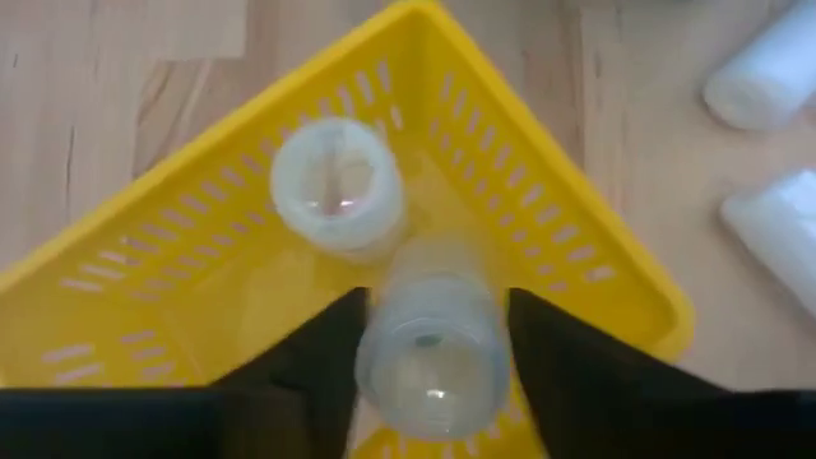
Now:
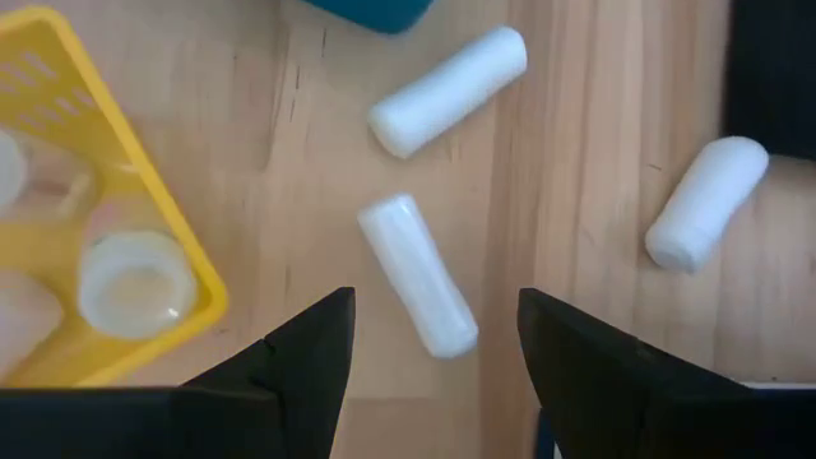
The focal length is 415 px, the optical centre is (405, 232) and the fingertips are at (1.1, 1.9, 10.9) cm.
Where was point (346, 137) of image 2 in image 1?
[672, 119]
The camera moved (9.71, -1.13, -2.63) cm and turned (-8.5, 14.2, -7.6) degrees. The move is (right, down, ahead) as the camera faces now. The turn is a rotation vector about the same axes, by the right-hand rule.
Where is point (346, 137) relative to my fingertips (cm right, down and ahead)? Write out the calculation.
Match in image 1: (672, 119)
Lens distortion: small
Without the rotation = (672, 119) rotated by (8.5, -14.2, 7.6) degrees = (567, 96)
Shift in x = 567 - 346 = 221 px
Pixels from centre = 567 - 405 = 162 px
Depth = (focal length * move right - pixels from centre * move ahead) / shift = (415 * 9.71 - 162 * (-2.63)) / 221 = (4029.65 - (-426.06)) / 221 = 4455.71 / 221 = 20.2 cm
Right of the camera = (x - centre x) * depth / focal length = (346 - 405) * 20.2 / 415 = -2.9 cm
Down from the camera = (y - centre y) * depth / focal length = (137 - 232) * 20.2 / 415 = -4.6 cm
Offset = (right, down, depth) - fingertips = (-2.9, -4.6, 20.2) - (1.1, 1.9, 10.9) = (-4.0, -6.5, 9.3) cm
Between the fingers? no
